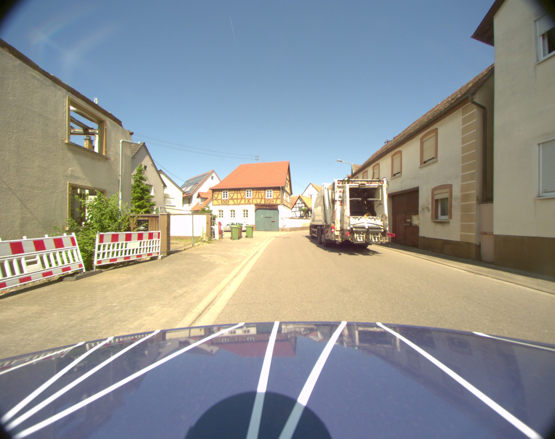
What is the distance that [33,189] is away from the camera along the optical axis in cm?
506

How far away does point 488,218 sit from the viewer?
6984mm

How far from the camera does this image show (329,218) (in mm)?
10015

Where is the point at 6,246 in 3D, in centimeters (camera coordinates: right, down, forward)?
(-610, 62, 444)

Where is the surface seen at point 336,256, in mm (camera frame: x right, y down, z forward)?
(2603, 1645, 8778)

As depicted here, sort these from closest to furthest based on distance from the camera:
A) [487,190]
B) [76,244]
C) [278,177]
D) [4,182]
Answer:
[4,182]
[76,244]
[487,190]
[278,177]

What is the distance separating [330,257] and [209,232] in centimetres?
905

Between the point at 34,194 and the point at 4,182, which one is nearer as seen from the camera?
the point at 4,182

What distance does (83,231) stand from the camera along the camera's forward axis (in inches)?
260

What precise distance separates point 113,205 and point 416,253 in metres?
13.3

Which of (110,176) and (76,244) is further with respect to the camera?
(110,176)

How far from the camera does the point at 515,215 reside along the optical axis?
19.5 ft

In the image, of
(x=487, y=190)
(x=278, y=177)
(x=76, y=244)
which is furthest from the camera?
(x=278, y=177)

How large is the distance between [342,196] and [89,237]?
30.0 ft

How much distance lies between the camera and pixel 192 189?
41826mm

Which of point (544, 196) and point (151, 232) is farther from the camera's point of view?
point (151, 232)

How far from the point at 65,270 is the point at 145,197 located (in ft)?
39.8

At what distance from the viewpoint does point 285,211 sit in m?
29.9

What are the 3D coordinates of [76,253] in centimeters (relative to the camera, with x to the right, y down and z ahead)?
(-553, 93, 545)

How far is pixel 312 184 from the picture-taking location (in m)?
41.2

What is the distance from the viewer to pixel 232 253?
33.5 feet

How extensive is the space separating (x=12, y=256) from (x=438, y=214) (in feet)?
45.1

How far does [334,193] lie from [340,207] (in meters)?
1.76
